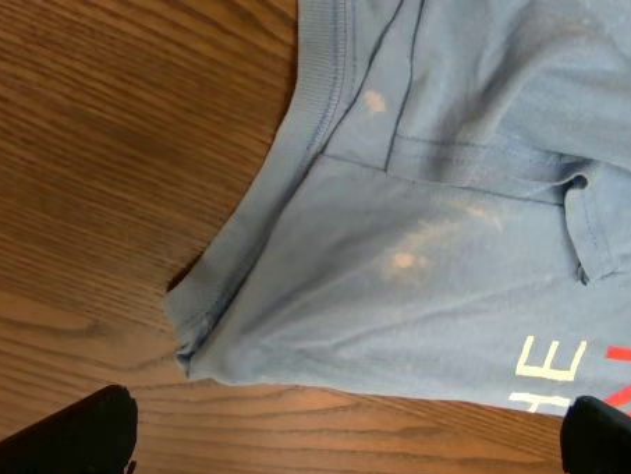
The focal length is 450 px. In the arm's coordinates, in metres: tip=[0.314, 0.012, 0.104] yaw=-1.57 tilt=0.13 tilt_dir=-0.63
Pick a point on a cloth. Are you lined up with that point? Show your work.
Cloth: at (504, 243)
Where the gripper would land: (332, 243)
Offset right in the image ≈ 0.078 m
Offset up in the image ≈ -0.001 m
Image right, in the arm's axes = (cos(yaw), sin(yaw)) = (cos(-1.57), sin(-1.57)) = (0.001, -1.000)
Image up, in the arm's axes = (-sin(yaw), cos(yaw)) = (1.000, 0.001)
Move = offset right × image right + offset up × image up = 0.078 × (0.001, -1.000) + (-0.001) × (1.000, 0.001) = (-0.001, -0.078) m
New position = tip + move = (0.314, 0.012) + (-0.001, -0.078) = (0.313, -0.066) m
Distance to move = √((-0.001)² + (-0.078)²) = 0.078 m
Lined up (within 0.02 m)? 0.078 ≥ 0.02, so no
